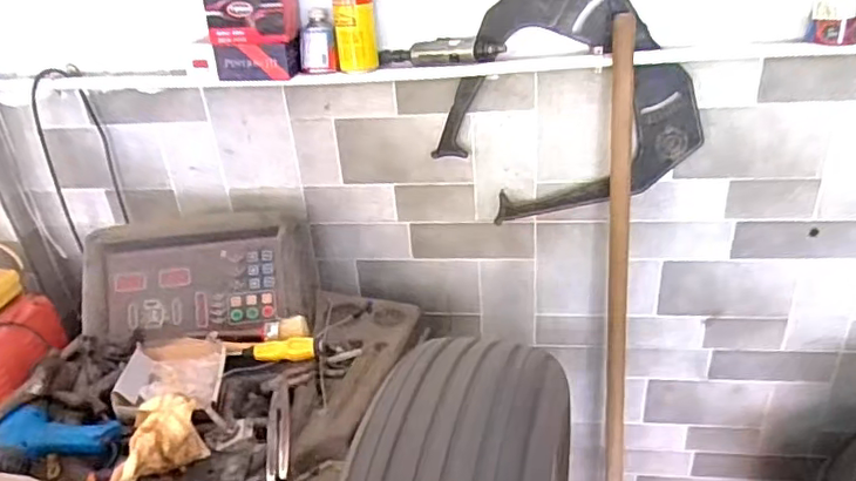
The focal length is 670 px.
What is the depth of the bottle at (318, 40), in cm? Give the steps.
Opposite edges: (315, 7), (319, 74)
True size across the line of sight ≈ 11.3 cm
Apparent size = sqrt((319 - 315)^2 + (74 - 7)^2) = 67 px
Depth = focal length * true size / apparent size = 670 * 11.3 / 67 = 113.0 cm
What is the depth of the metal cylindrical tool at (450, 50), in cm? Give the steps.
Opposite edges: (379, 55), (506, 47)
True size across the line of sight ≈ 21.1 cm
Apparent size = sqrt((506 - 379)^2 + (55 - 47)^2) = 127 px
Depth = focal length * true size / apparent size = 670 * 21.1 / 127 = 111.3 cm
